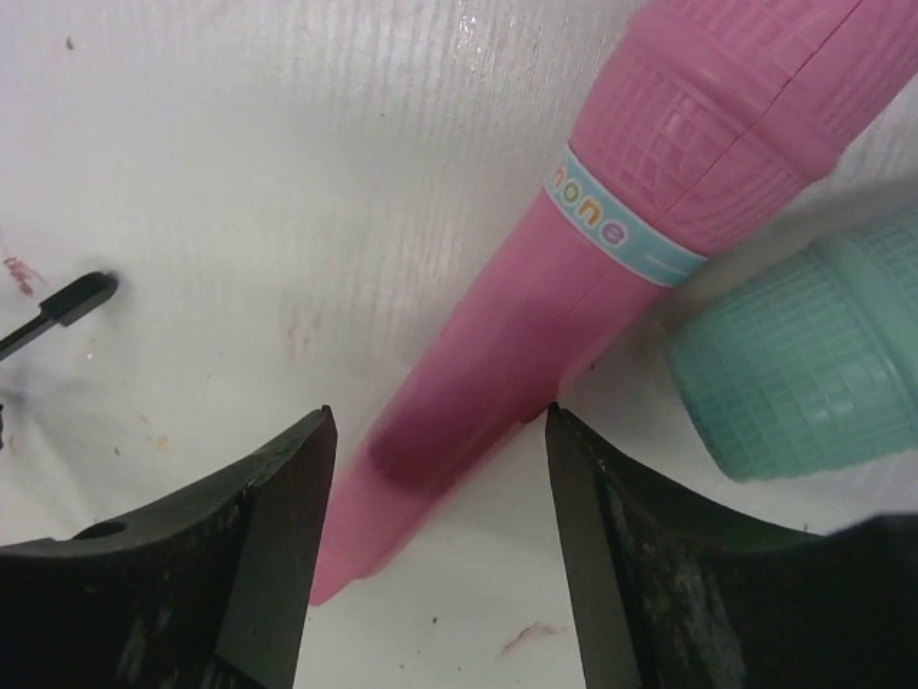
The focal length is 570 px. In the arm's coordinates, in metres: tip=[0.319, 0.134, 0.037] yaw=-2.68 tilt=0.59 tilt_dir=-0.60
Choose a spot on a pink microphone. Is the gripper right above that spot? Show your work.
Pink microphone: pixel (631, 216)
Going straight down, the gripper lands at: (439, 422)
Error right in the image ≈ 0.044 m
Error up in the image ≈ 0.057 m
Image right, in the arm's axes = (cos(yaw), sin(yaw)) = (cos(-2.68), sin(-2.68)) = (-0.895, -0.445)
Image up, in the arm's axes = (-sin(yaw), cos(yaw)) = (0.445, -0.895)
Move = error right · image right + error up · image up = 0.044 · (-0.895, -0.445) + 0.057 · (0.445, -0.895) = (-0.014, -0.071) m
New position = tip + move = (0.319, 0.134) + (-0.014, -0.071) = (0.305, 0.063) m
Distance to move = √((-0.014)² + (-0.071)²) = 0.072 m
Lined up (within 0.02 m)? 0.072 ≥ 0.02, so no
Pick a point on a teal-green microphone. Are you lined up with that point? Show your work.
Teal-green microphone: pixel (803, 359)
Going straight down, the gripper lands at: (439, 422)
Error right in the image ≈ 0.077 m
Error up in the image ≈ 0.032 m
Image right, in the arm's axes = (cos(yaw), sin(yaw)) = (cos(-2.68), sin(-2.68)) = (-0.895, -0.445)
Image up, in the arm's axes = (-sin(yaw), cos(yaw)) = (0.445, -0.895)
Move = error right · image right + error up · image up = 0.077 · (-0.895, -0.445) + 0.032 · (0.445, -0.895) = (-0.055, -0.063) m
New position = tip + move = (0.319, 0.134) + (-0.055, -0.063) = (0.264, 0.071) m
Distance to move = √((-0.055)² + (-0.063)²) = 0.084 m
Lined up (within 0.02 m)? 0.084 ≥ 0.02, so no
